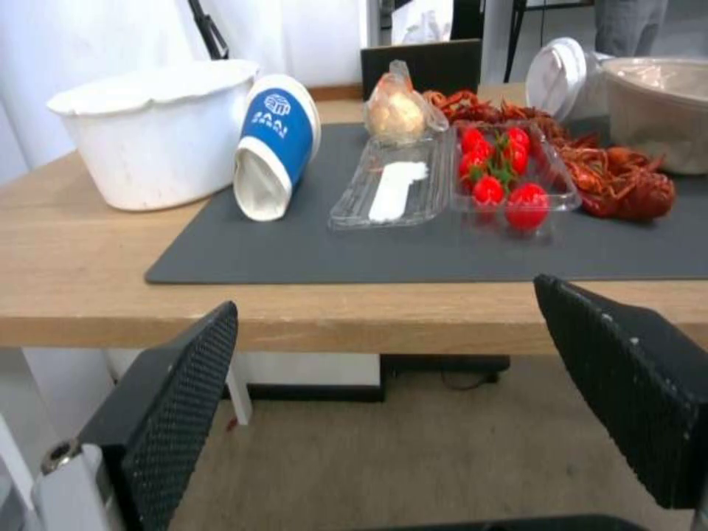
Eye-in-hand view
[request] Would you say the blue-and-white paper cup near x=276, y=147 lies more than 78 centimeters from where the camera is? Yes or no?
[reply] No.
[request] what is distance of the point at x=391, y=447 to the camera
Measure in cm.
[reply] 103.0 centimeters.
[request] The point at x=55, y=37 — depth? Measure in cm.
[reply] 86.2 centimeters.
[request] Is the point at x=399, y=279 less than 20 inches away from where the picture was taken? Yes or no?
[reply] Yes.
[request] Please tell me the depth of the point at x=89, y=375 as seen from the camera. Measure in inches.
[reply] 40.4 inches.
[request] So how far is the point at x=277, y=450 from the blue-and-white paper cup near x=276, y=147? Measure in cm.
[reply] 86.2 centimeters.
